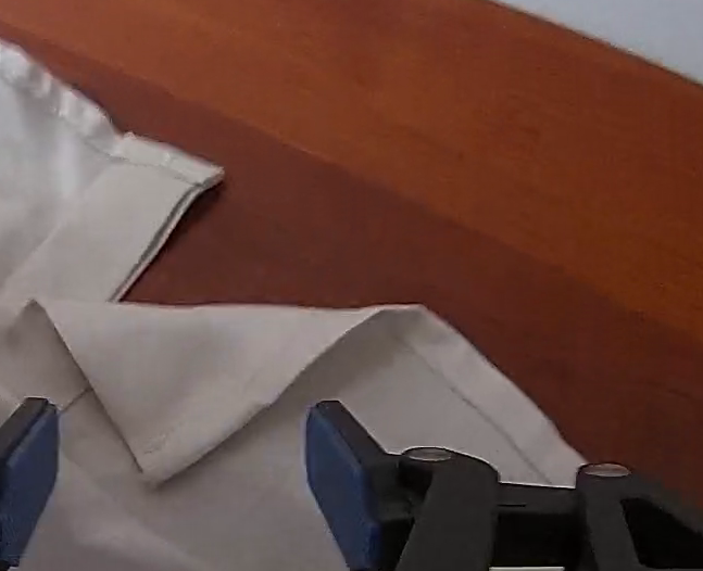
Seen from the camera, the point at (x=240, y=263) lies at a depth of 23cm.
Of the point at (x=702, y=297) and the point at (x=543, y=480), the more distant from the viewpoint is the point at (x=702, y=297).
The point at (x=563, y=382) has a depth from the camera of 20cm.
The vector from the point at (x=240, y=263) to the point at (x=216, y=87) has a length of 8cm.
